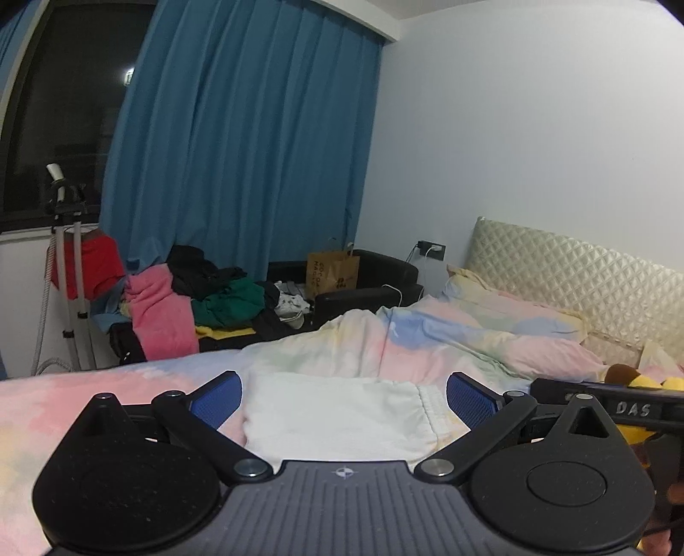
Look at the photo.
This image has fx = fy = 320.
From where the camera stands, is the point at (329, 111) or the quilted headboard at pixel (576, 282) closer?
(1) the quilted headboard at pixel (576, 282) (2) the point at (329, 111)
(1)
If I drew a straight line from the point at (356, 158) to the white folded garment at pixel (334, 412), how long would it be?
(1) 169 cm (2) 92 cm
(1)
Identify the one closer to the camera: the brown paper bag at pixel (334, 269) or the pastel bedspread at pixel (384, 347).
(1) the brown paper bag (2) the pastel bedspread
(2)
i need the depth for the white folded garment at pixel (334, 412)
(1) 57 cm (2) 118 cm
(1)
depth from camera for the point at (281, 299)
(1) 54 cm (2) 261 cm (3) 91 cm (4) 154 cm
(4)
How much distance separates the camera from the garment steamer stand at pixel (78, 267)?
(1) 64 cm (2) 98 cm
(2)
